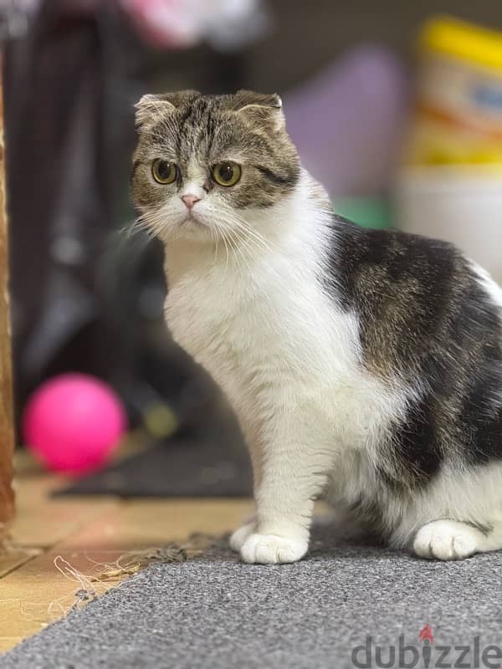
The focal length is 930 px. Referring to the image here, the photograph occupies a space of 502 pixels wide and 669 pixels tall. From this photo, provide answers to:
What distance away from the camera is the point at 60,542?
1.67 meters

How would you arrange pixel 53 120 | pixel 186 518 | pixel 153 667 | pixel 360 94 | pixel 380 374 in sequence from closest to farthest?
1. pixel 153 667
2. pixel 380 374
3. pixel 186 518
4. pixel 53 120
5. pixel 360 94

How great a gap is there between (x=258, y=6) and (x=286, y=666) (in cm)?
277

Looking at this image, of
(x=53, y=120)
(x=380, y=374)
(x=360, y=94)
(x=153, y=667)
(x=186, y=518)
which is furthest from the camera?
(x=360, y=94)

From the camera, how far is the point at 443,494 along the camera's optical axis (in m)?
1.32

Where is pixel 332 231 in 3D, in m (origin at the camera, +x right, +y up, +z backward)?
(0.12, 0.15, -1.36)

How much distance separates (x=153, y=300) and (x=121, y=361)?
23 centimetres

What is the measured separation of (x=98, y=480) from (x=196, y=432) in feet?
2.32

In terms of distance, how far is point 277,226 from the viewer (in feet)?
4.33

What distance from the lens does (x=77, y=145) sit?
8.96 feet

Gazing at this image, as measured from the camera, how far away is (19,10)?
2.14 m

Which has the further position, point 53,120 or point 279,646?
point 53,120

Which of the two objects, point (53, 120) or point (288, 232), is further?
point (53, 120)

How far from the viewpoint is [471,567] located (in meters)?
1.26

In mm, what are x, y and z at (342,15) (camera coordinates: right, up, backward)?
(361, 1257, -3660)

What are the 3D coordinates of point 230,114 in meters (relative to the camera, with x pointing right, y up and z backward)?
(-0.03, 0.31, -1.30)

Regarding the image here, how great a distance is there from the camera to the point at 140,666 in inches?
37.0

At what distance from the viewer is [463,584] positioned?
1.18m

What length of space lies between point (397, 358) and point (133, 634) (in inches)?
20.9

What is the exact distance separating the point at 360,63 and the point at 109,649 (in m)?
2.75

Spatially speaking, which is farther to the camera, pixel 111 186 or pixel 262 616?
pixel 111 186

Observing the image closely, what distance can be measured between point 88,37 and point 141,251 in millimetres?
647

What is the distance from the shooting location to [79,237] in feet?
9.13
